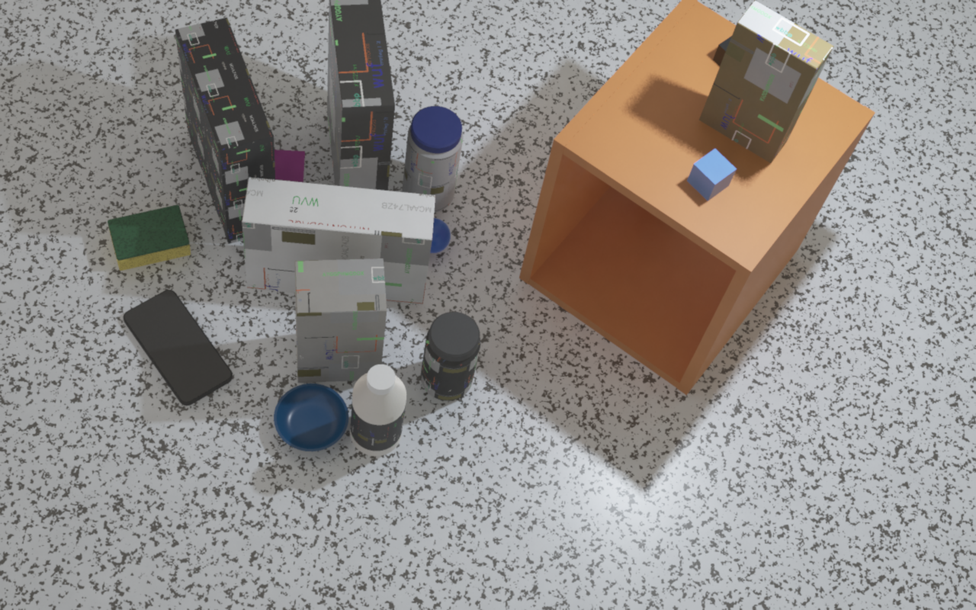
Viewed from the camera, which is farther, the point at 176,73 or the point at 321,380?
the point at 176,73

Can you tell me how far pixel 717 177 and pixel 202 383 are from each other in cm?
62.9

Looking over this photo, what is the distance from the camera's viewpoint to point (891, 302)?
6.097 ft

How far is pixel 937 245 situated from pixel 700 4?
489 millimetres

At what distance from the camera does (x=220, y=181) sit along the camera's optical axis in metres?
1.69

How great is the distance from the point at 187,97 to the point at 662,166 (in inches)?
23.01

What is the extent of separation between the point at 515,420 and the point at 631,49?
0.58 m

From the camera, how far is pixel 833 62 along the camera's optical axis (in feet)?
6.67

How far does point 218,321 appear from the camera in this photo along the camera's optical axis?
174.7cm

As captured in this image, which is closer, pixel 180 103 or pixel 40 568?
pixel 40 568

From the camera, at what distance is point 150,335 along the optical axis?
5.641 feet

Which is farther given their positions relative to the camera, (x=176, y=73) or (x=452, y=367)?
(x=176, y=73)

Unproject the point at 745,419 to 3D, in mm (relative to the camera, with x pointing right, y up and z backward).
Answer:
(305, -136, -1758)

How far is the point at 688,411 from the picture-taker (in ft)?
5.76

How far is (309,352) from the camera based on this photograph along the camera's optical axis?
165.3 cm

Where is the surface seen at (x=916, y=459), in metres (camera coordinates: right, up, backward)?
(0.507, -0.183, -1.757)

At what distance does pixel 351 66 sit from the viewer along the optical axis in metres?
1.66
